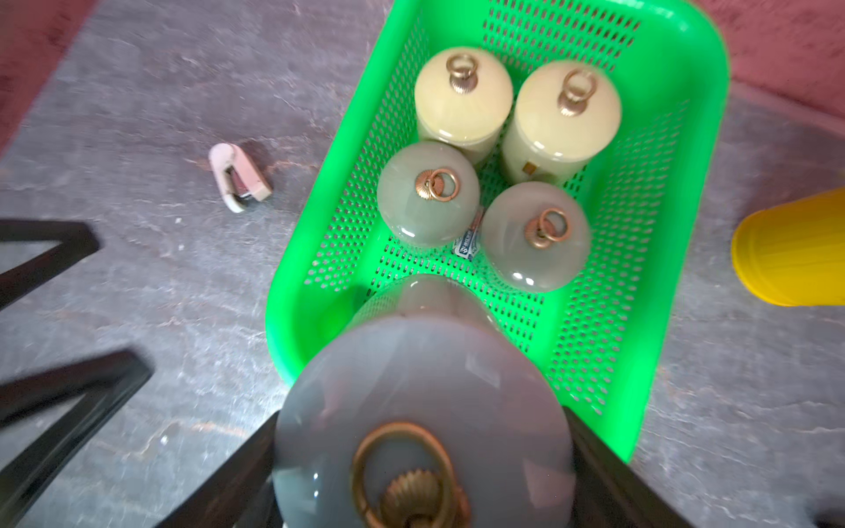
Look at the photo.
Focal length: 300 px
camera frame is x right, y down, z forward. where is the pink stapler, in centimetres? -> [-18.5, -7.4, 31.4]
